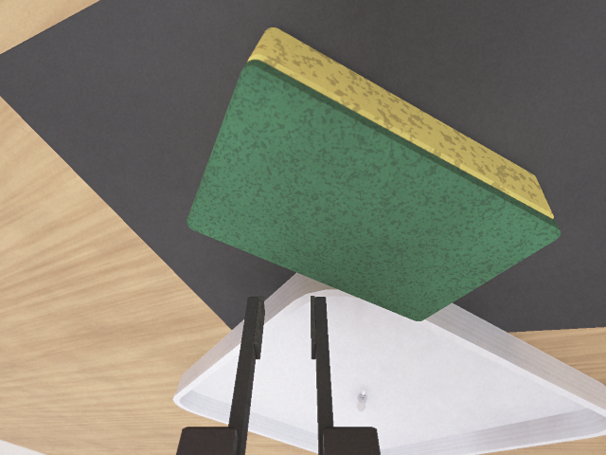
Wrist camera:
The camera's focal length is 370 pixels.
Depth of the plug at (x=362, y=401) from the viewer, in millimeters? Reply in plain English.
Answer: The camera is 293 millimeters from the plug at (x=362, y=401).
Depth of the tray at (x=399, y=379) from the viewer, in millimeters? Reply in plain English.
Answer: The camera is 270 millimeters from the tray at (x=399, y=379).
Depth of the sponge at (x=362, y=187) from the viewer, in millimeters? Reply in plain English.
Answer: The camera is 112 millimeters from the sponge at (x=362, y=187).
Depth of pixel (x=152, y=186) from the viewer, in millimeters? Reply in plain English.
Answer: The camera is 167 millimeters from pixel (x=152, y=186).
